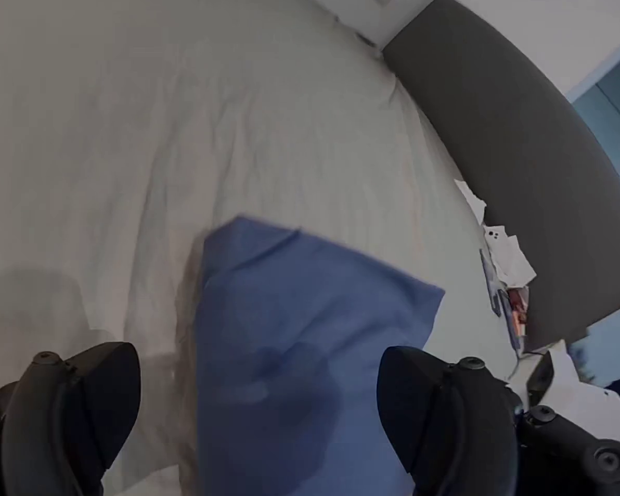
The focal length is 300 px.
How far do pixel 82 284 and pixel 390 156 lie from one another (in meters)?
0.47

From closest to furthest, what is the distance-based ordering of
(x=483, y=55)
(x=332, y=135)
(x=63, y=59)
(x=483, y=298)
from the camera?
(x=63, y=59) → (x=332, y=135) → (x=483, y=298) → (x=483, y=55)

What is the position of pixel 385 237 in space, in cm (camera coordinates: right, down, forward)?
(8.4, -1.0, 32.3)

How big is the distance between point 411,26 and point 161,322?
1618 mm

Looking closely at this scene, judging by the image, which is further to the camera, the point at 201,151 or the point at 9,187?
the point at 201,151

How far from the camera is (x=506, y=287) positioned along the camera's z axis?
779 mm

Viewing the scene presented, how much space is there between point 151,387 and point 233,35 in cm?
38.4

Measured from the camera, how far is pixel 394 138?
542 mm

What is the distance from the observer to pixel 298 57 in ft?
1.32

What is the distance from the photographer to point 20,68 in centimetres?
9.8

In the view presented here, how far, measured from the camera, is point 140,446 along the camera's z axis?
0.10 m

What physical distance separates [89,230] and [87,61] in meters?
0.14

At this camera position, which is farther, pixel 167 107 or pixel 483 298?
pixel 483 298

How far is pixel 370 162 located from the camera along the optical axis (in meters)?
0.39

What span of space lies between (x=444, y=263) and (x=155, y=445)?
1.459ft

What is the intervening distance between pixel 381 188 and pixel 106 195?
1.062ft

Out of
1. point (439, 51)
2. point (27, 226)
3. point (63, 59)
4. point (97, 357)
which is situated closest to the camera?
point (97, 357)

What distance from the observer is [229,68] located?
0.26 meters

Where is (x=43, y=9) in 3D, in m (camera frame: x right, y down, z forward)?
(-0.215, -0.196, 0.116)

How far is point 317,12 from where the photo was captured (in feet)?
2.54

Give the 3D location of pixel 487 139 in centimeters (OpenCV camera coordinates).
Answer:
(64.8, -35.9, 90.2)

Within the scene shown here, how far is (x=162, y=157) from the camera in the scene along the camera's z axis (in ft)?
0.53
